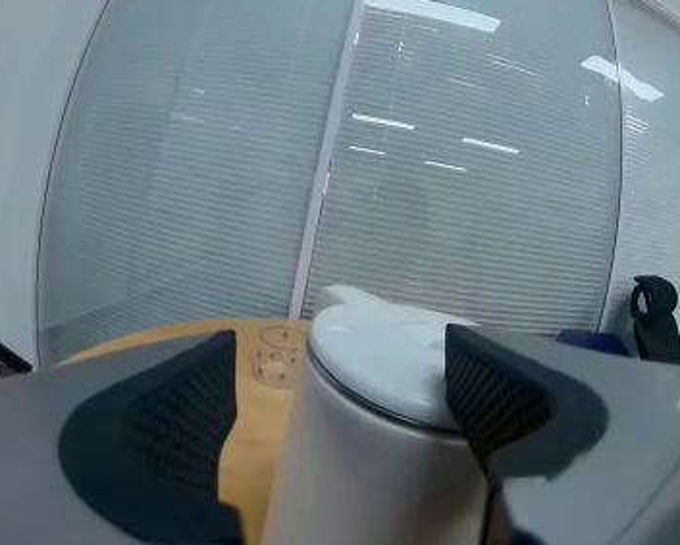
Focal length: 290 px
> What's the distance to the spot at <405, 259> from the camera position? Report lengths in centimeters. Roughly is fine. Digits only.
87
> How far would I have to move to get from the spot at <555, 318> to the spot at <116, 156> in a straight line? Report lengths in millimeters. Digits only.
1647
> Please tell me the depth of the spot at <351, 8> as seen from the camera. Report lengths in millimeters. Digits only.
717
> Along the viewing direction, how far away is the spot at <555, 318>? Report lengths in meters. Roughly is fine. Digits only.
0.90
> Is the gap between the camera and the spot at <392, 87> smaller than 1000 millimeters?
Yes
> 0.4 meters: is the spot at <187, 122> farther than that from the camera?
Yes
